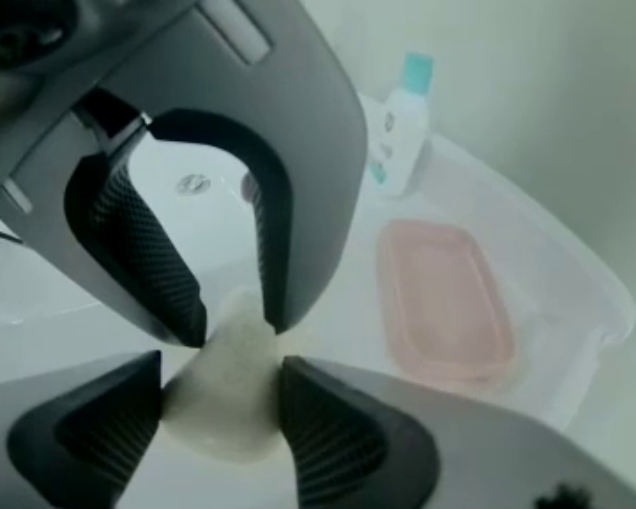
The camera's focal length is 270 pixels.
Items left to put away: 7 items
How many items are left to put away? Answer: There are 7 items left to put away.
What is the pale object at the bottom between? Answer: The pale object is between the black gripper pads.
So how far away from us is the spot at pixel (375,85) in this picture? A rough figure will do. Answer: 49 centimetres
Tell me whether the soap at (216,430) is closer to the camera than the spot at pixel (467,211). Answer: yes
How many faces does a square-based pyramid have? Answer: Five faces
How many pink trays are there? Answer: One
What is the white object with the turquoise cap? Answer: A plastic bottle
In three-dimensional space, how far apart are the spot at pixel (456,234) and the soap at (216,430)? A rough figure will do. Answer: 22 centimetres
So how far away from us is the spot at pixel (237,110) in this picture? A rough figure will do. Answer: 6 centimetres
